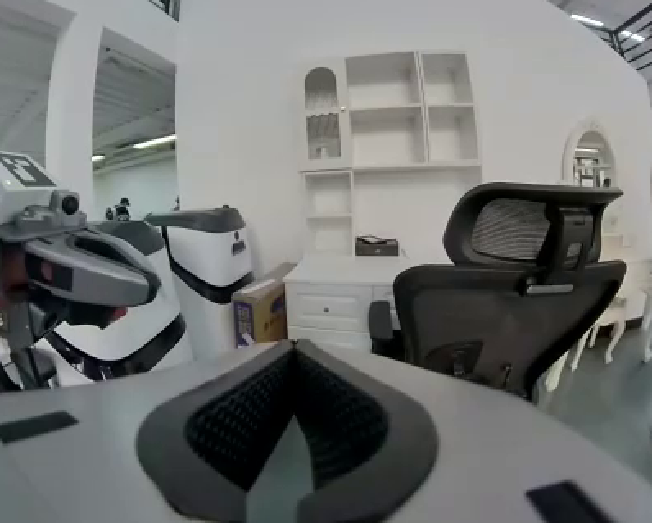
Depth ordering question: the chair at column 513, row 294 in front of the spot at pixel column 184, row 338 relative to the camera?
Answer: yes
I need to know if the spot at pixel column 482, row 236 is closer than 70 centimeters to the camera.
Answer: yes
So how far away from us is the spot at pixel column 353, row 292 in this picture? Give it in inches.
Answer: Close to 41.2 inches.
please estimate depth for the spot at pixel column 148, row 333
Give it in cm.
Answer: It's 72.4 centimeters away.
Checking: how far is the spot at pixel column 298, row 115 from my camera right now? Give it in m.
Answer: 1.223 meters.
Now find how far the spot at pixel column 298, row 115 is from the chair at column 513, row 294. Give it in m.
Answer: 1.298 meters or so.
